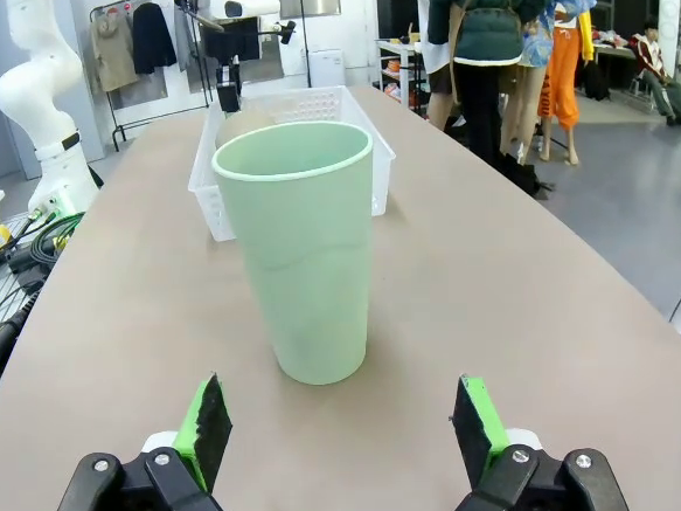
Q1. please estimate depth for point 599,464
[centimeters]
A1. 7.9

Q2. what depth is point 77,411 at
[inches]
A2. 10.6

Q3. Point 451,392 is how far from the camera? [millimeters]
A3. 269

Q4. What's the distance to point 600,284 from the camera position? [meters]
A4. 0.340

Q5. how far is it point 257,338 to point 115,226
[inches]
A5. 12.3

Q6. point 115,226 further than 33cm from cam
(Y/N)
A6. Y

